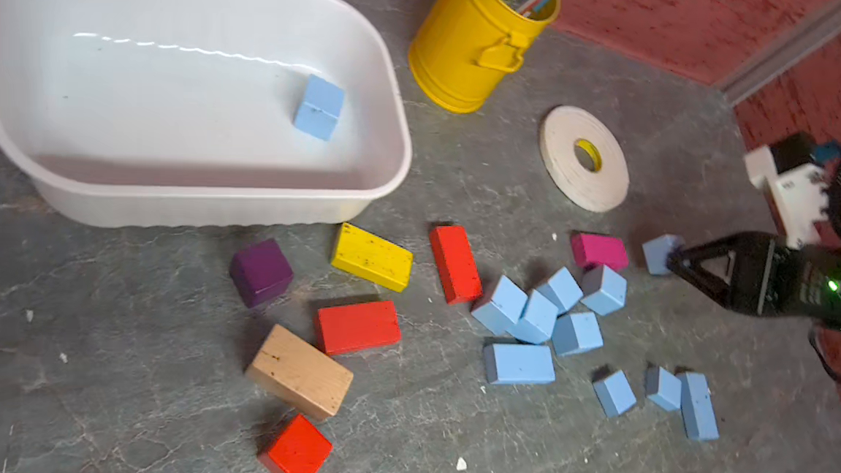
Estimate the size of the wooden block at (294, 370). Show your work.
True size ~ 5.8 cm
Edge pixels: (260, 349), (342, 400)
Size in the image = sqrt((342 - 260)**2 + (400 - 349)**2) = 97 px
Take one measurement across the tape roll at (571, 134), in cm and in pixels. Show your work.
True size ~ 12.3 cm
Edge pixels: (552, 109), (614, 207)
Size in the image = sqrt((614 - 552)**2 + (207 - 109)**2) = 116 px
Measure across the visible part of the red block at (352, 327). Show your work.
True size ~ 6.0 cm
Edge pixels: (318, 334), (397, 319)
Size in the image = sqrt((397 - 318)**2 + (334 - 319)**2) = 80 px
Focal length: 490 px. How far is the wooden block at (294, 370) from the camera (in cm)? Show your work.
Depth = focal length * true size / size in the image = 490 * 5.8 / 97 = 29.3 cm
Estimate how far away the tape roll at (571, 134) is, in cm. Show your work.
Depth = focal length * true size / size in the image = 490 * 12.3 / 116 = 52.0 cm
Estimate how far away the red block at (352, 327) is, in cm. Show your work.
Depth = focal length * true size / size in the image = 490 * 6.0 / 80 = 36.8 cm
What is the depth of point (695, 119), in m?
0.718
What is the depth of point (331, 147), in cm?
40.3
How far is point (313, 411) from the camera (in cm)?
31.2
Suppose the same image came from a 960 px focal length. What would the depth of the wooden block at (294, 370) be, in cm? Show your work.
Depth = focal length * true size / size in the image = 960 * 5.8 / 97 = 57.4 cm
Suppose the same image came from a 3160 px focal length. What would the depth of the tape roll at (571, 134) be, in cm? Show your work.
Depth = focal length * true size / size in the image = 3160 * 12.3 / 116 = 335.1 cm
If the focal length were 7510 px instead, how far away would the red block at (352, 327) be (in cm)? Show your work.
Depth = focal length * true size / size in the image = 7510 * 6.0 / 80 = 563.2 cm
